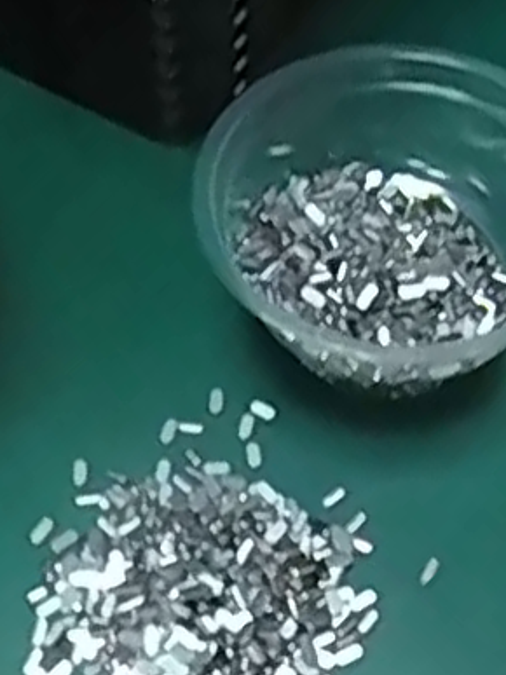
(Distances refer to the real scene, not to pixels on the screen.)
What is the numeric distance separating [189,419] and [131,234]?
73mm

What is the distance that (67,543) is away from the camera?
30.9cm

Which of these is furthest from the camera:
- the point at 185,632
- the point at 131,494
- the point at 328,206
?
the point at 328,206

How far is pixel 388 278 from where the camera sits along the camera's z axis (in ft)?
1.082

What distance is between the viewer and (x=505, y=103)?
329 millimetres

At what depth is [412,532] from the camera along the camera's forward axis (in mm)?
307

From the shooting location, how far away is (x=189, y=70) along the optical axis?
381mm

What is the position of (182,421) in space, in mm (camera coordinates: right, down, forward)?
(-21, 25, 331)

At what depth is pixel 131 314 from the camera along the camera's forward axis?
35.4 cm

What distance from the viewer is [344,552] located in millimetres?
303

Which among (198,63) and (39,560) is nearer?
(39,560)

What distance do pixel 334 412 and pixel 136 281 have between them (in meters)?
0.080

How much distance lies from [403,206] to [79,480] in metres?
0.131

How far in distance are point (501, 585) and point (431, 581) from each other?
0.020m

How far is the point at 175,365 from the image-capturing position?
343 millimetres

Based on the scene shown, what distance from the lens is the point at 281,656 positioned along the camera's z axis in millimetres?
284

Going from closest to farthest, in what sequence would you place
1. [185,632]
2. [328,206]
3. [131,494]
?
[185,632], [131,494], [328,206]

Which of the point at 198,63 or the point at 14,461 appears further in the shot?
the point at 198,63

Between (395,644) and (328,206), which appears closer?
(395,644)

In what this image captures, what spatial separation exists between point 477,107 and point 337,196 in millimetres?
50

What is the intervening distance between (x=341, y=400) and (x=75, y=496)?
0.083 m

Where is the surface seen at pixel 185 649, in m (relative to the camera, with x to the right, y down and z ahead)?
(-0.018, 0.081, 0.284)

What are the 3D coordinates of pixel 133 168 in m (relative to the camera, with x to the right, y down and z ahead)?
(-0.040, -0.056, 0.387)
